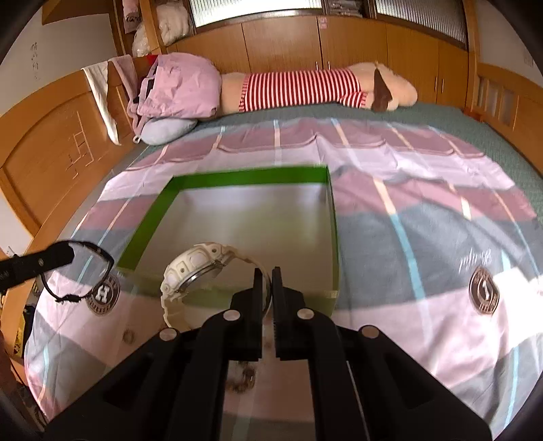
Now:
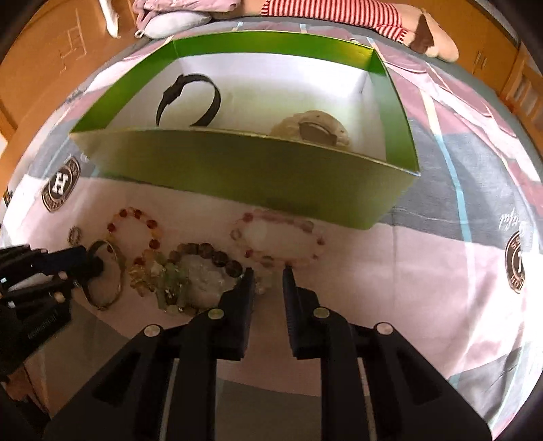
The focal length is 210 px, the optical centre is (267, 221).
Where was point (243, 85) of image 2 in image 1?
[235, 214]
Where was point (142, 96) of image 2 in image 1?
[160, 229]
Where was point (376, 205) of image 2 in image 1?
[324, 307]
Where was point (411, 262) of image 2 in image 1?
hidden
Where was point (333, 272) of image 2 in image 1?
hidden
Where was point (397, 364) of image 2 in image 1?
on the gripper
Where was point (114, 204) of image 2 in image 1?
[158, 316]
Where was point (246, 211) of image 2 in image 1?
hidden
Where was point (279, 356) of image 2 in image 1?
[281, 399]
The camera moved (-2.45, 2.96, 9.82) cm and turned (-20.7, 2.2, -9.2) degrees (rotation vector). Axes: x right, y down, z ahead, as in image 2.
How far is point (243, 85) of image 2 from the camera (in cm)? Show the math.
Match in image 1: (235, 214)
Lens distortion: too large to triangulate
Depth ≈ 22.9 cm
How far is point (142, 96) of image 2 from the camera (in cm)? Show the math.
Match in image 1: (160, 229)
Lens distortion: too large to triangulate
Depth ≈ 19.4 cm
